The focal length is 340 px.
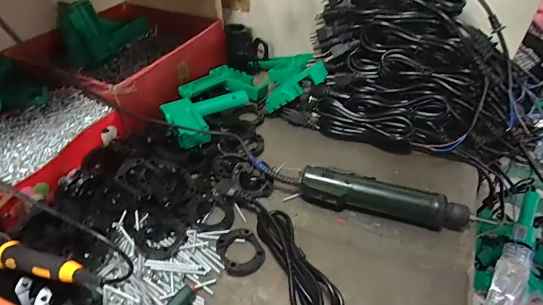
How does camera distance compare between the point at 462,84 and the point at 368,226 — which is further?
the point at 462,84

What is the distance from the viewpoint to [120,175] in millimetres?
440

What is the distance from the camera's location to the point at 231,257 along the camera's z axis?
41.2 centimetres

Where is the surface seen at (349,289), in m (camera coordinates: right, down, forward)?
(0.088, 0.154, 0.384)

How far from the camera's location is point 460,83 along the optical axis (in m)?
0.510

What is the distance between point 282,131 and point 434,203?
10.66 inches

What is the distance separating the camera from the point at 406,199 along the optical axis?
43.1cm

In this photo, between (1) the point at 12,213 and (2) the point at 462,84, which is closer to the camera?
(1) the point at 12,213

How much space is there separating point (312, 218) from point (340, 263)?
67mm

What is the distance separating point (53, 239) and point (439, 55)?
1.868ft

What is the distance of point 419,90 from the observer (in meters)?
0.526

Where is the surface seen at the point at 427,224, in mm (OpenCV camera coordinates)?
(197, 92, 433)

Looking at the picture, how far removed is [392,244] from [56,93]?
0.532m

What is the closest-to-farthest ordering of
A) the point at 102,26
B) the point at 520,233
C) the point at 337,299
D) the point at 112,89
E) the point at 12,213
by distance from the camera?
1. the point at 337,299
2. the point at 12,213
3. the point at 112,89
4. the point at 102,26
5. the point at 520,233

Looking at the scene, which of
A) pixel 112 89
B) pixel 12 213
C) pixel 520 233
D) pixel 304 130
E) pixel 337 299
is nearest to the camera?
pixel 337 299

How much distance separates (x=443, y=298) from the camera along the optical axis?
37.1cm

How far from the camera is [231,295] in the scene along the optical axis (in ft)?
1.248

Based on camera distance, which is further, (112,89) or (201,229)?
(112,89)

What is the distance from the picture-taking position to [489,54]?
0.531m

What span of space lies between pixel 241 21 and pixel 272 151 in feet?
1.083

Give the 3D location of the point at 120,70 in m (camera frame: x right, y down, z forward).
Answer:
(-0.296, -0.161, 0.668)

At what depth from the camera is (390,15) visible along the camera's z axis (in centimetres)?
55.1

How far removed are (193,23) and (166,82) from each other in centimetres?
23.3
